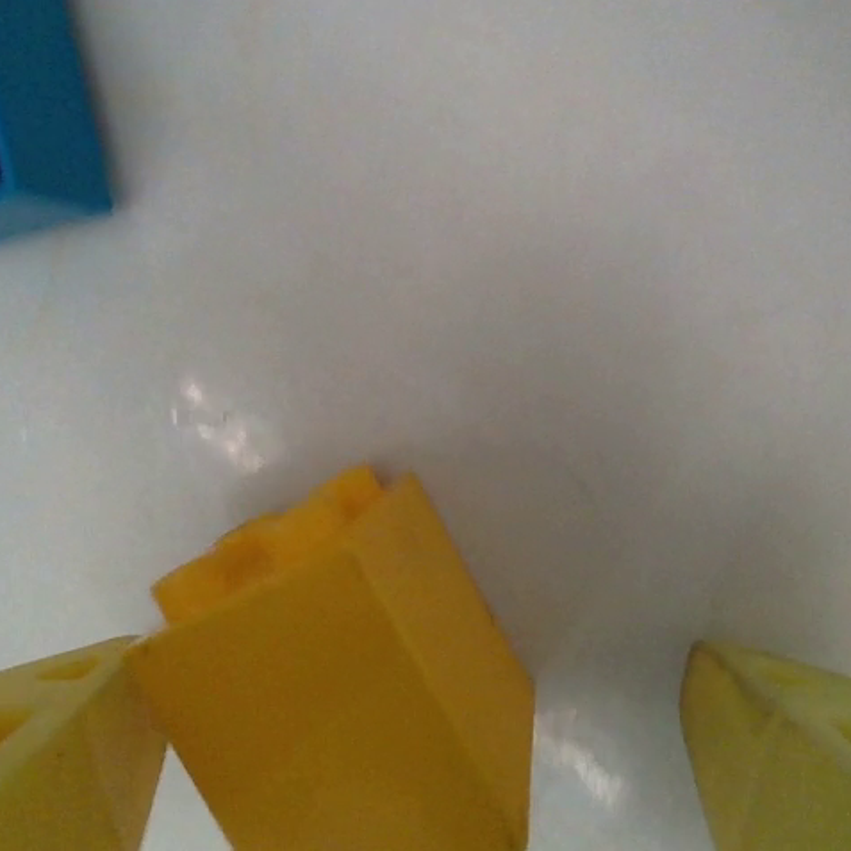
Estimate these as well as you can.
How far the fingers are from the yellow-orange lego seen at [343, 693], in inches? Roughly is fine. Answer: The yellow-orange lego seen at [343, 693] is 1 in away.
